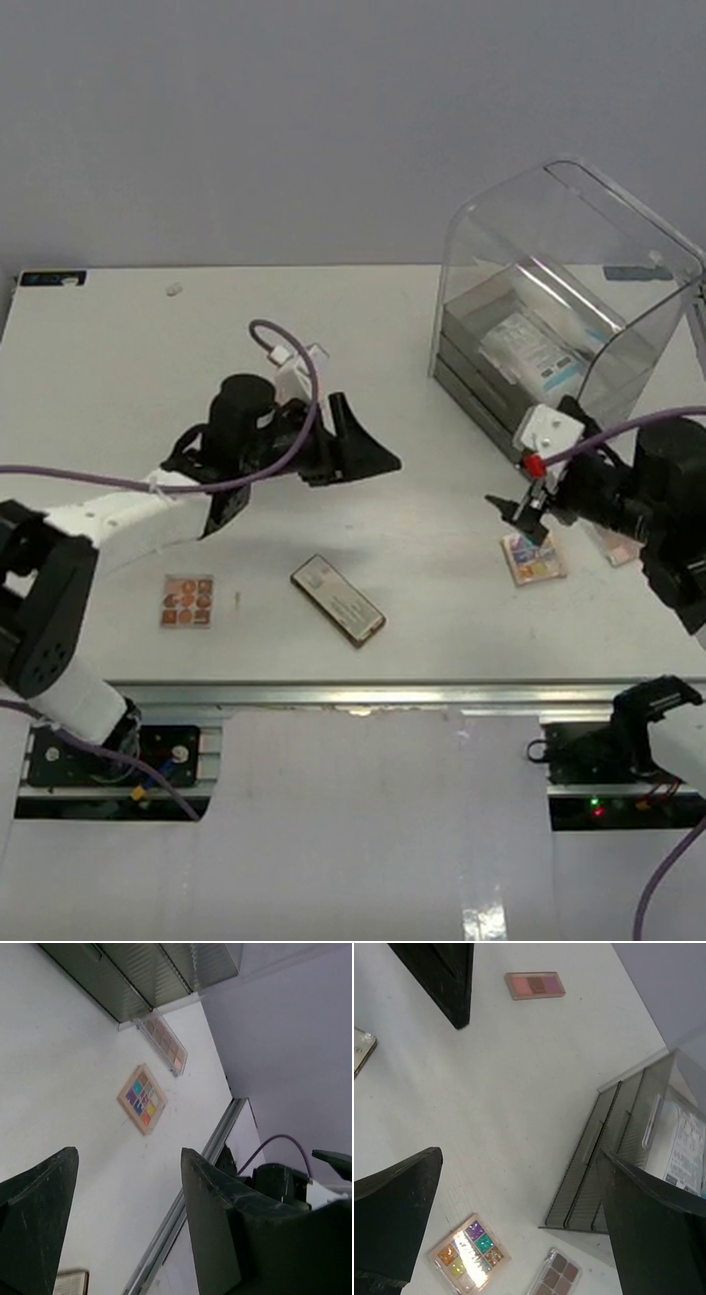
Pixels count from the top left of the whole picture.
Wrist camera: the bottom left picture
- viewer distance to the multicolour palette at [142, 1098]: 39 cm
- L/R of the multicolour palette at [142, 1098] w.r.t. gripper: right
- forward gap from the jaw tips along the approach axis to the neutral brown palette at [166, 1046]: 30 cm
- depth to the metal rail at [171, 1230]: 42 cm
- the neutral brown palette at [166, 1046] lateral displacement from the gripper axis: 5 cm right
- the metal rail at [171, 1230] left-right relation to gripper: right
